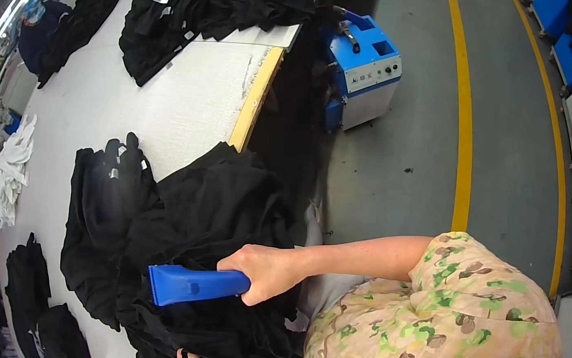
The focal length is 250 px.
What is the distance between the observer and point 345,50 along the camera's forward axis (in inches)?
35.35

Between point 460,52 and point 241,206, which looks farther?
point 460,52

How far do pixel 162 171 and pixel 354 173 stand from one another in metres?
0.991

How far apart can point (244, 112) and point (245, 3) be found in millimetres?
345

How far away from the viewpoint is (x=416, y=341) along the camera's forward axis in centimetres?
16.9

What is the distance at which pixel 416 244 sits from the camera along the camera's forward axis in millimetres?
339

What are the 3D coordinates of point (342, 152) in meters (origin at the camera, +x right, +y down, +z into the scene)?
(0.313, -0.143, 1.358)

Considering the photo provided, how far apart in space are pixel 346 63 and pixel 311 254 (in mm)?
816

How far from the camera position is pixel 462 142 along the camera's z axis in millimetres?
1257

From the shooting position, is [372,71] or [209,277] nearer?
[209,277]

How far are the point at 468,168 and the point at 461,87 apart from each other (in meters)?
0.595

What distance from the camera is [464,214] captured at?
3.761ft

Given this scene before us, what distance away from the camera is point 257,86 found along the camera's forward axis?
605mm

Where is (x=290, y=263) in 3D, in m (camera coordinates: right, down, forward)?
(0.003, 0.107, 0.307)

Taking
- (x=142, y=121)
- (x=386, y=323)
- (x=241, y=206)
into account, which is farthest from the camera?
(x=142, y=121)

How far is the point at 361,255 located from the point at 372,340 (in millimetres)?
126

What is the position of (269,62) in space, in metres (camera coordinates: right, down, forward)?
(-0.054, -0.303, 0.612)

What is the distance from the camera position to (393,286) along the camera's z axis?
1.319 ft

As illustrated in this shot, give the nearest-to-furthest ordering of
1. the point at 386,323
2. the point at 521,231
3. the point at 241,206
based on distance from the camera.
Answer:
the point at 386,323 → the point at 241,206 → the point at 521,231

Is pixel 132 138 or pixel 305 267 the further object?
pixel 132 138

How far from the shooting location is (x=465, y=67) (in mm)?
1399

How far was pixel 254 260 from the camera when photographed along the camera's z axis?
308 mm

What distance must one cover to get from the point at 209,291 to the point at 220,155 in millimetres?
312
